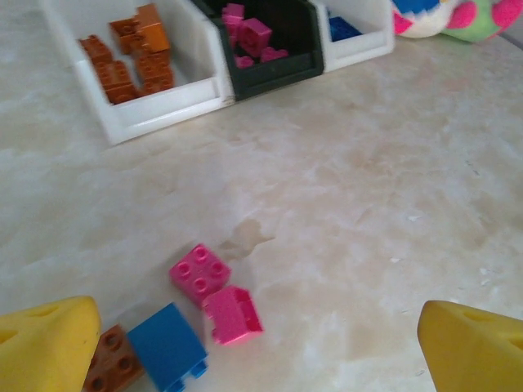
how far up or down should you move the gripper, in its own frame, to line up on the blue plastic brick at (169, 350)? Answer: 8.6 cm down
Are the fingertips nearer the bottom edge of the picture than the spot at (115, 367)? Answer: no
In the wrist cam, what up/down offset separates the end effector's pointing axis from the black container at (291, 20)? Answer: 9.5 cm up
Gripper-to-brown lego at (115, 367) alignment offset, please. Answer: 8.2 cm left and 9.6 cm down
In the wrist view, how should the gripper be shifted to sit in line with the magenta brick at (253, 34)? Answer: 0.6 cm left and 8.0 cm up
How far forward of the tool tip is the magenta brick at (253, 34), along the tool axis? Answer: 35.5 cm
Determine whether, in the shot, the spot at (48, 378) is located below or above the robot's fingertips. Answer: below
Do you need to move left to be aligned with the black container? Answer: no
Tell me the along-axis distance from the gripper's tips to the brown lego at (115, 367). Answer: 5.2 cm
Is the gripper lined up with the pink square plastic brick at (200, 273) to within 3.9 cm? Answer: no
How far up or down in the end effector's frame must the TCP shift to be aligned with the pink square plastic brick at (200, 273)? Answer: 7.2 cm down
